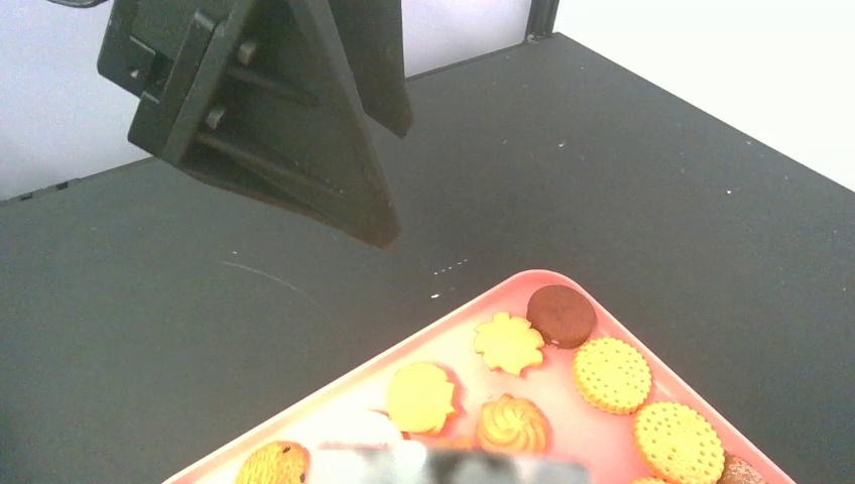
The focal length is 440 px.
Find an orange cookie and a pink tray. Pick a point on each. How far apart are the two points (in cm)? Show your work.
Orange cookie: pixel (678, 444), depth ≈ 24.1 cm
Pink tray: pixel (592, 434), depth ≈ 25.4 cm
Gap across the image ≈ 4.3 cm
Depth gap = 25.4 − 24.1 = 1.3 cm
Distance = √(gap across the image² + depth gap²) = √(4.3² + 1.3²) = 4.5 cm
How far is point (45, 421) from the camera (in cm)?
25.8
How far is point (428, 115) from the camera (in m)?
0.48
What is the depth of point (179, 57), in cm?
10.3
